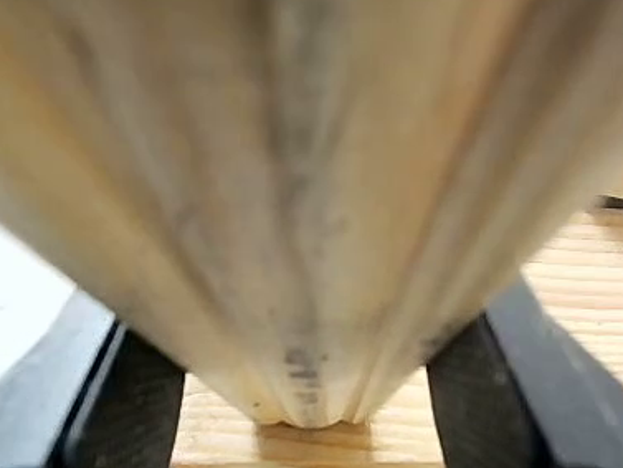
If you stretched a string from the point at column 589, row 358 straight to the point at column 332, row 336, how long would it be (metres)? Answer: 0.032 metres
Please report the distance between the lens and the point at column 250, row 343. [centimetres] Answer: 6.9 centimetres
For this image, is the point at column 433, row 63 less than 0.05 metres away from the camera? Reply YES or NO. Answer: YES
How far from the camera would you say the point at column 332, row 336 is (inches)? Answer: 2.6 inches
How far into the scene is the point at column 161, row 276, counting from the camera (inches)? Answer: 2.2 inches
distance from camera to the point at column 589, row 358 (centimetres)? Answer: 6.2 centimetres
